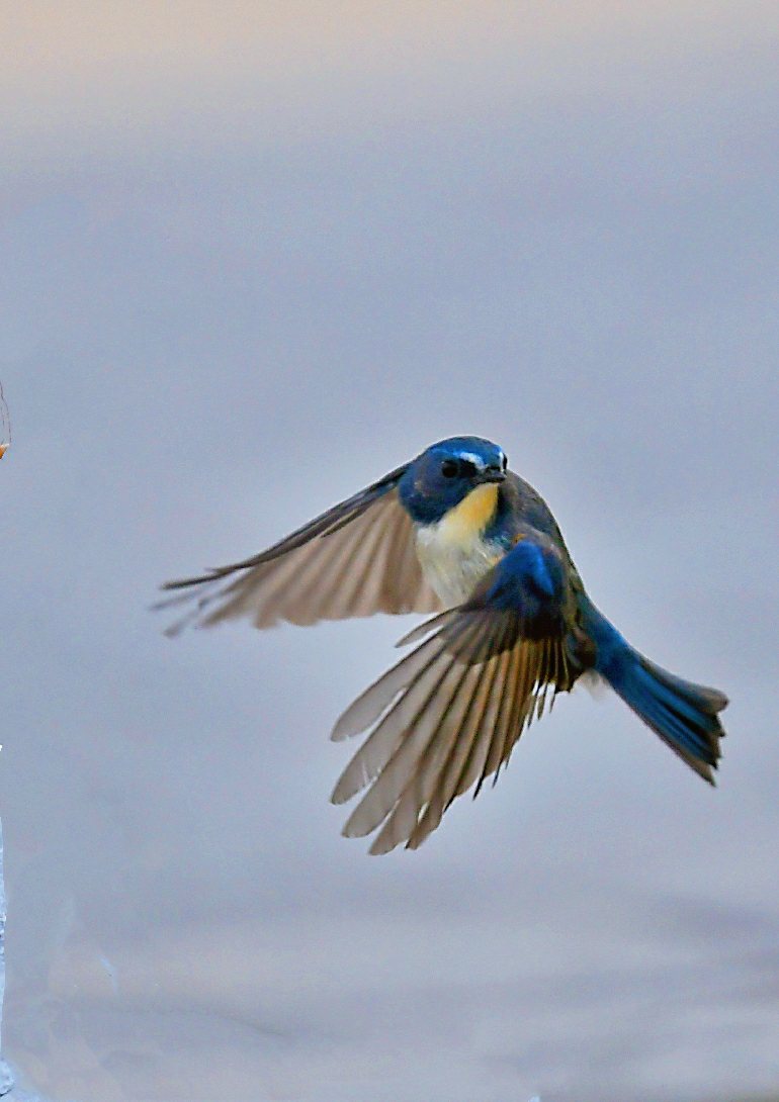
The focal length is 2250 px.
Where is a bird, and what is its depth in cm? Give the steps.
Position in the image: (464, 634)
Edge pixels: (173, 580), (716, 748)
Apparent size = √((716 − 173)² + (748 − 580)²) = 568 px
Real size ≈ 16.0 cm
Depth = focal length × real size / apparent size = 2250 × 16.0 / 568 = 63.4 cm
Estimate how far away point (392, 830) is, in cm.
56.1
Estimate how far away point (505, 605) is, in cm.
61.3
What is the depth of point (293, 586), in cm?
69.7
